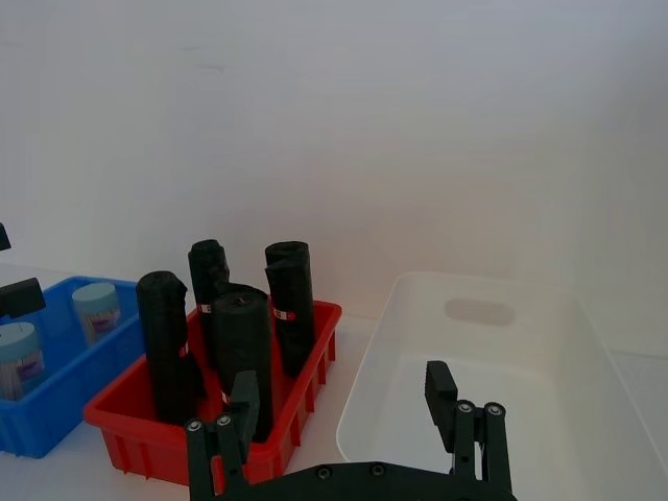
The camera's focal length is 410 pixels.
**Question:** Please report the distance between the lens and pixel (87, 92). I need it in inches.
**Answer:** 24 inches.

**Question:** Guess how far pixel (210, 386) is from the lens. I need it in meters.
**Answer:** 0.47 meters.

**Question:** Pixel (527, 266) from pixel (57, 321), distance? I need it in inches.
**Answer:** 25 inches.

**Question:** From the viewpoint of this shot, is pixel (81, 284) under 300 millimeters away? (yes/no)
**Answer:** No.

